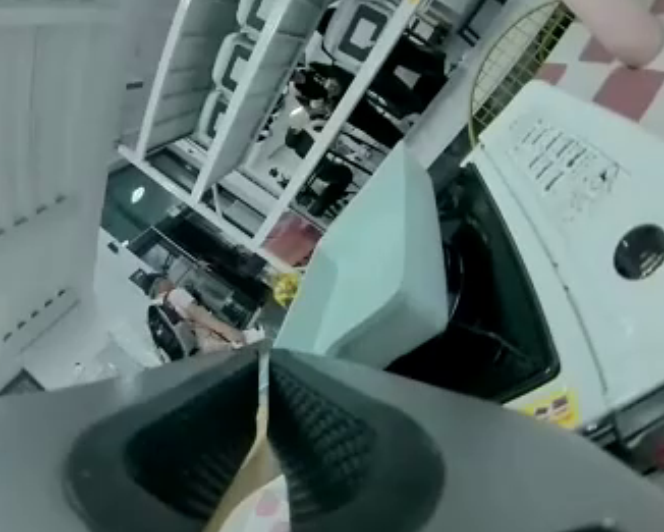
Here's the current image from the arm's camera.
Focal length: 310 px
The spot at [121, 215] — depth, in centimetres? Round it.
470
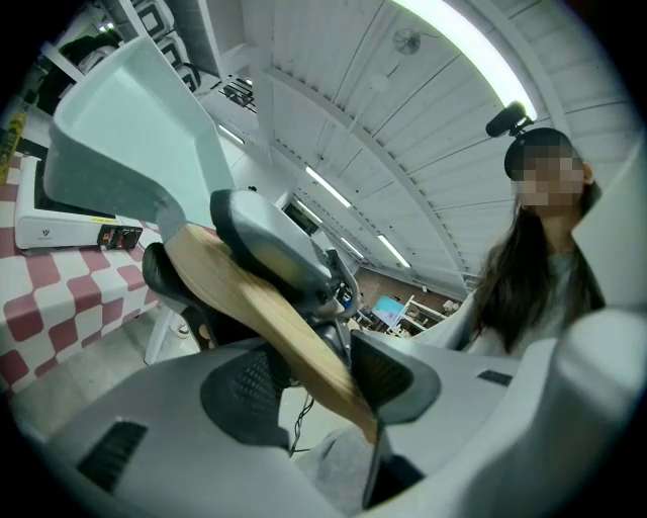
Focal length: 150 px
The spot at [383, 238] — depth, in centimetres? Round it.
324
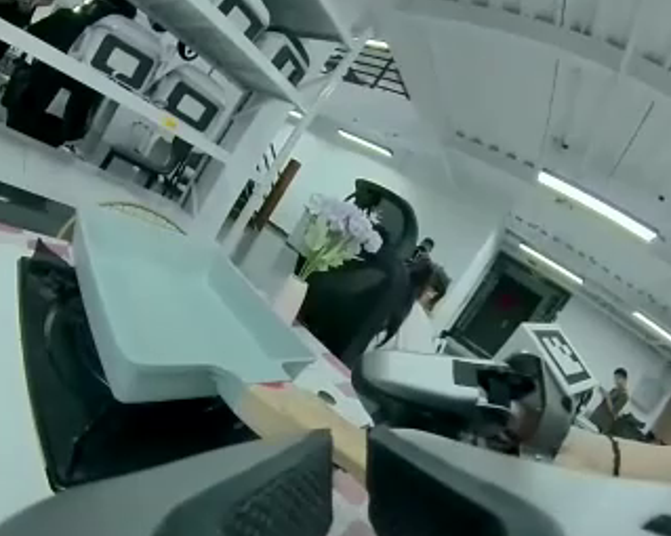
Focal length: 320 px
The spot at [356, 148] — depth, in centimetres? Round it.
518
